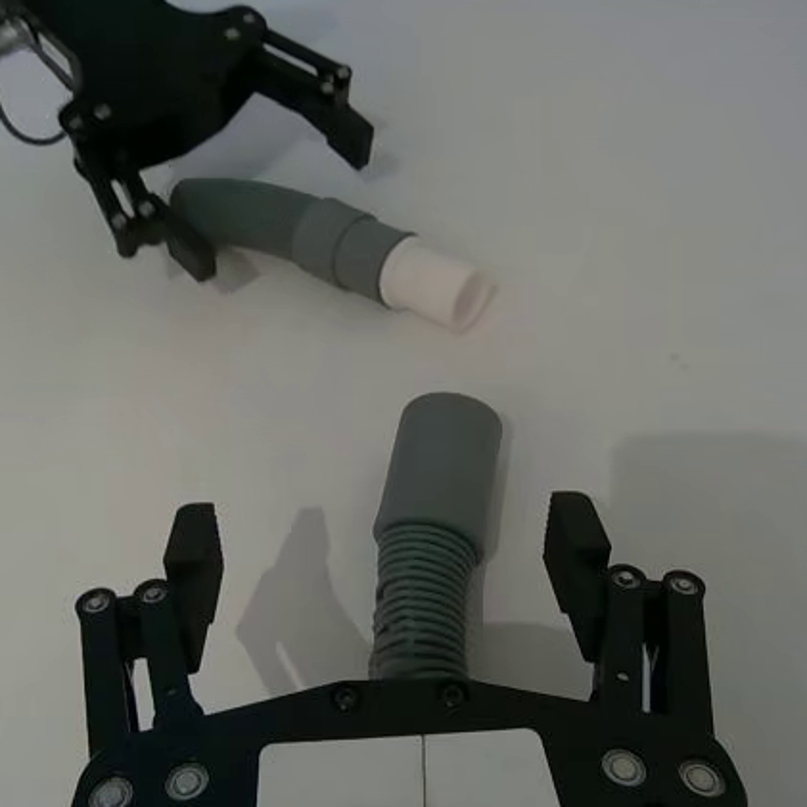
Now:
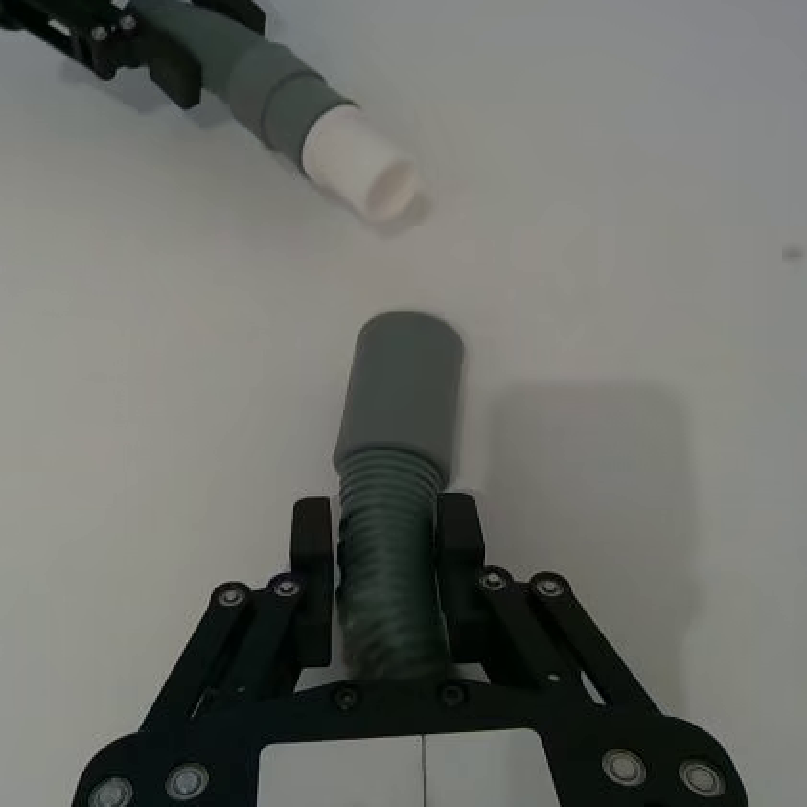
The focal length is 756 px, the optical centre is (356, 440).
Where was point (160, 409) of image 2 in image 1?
[251, 493]
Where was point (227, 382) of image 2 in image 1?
[312, 467]
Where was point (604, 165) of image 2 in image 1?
[658, 254]
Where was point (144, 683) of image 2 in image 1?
hidden
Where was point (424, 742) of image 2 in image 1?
on the gripper
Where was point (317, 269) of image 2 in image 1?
[391, 360]
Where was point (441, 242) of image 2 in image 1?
[506, 332]
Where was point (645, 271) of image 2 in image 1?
[701, 352]
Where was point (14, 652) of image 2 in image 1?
hidden
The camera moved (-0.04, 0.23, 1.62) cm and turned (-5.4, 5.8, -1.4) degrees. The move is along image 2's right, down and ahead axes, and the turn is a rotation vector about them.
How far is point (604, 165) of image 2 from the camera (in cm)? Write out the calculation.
Same point in image 1: (658, 254)
Lens distortion: small
Without the rotation = (658, 254) rotated by (5.4, -5.8, 1.4) degrees = (584, 191)
Disparity in y = 191 - 165 = 26 px
Pixels from centre = 191 - 440 = -249 px
Depth = (focal length * move down - pixels from centre * move ahead) / disparity = (756 * 0.23 - (-249) * 1.62) / 26 = (173.88 - (-403.38)) / 26 = 577.26 / 26 = 22.2 cm
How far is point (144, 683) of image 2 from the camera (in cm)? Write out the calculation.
Same point in image 1: hidden, so can't triangulate
Depth by eye ≈ 17.0 cm
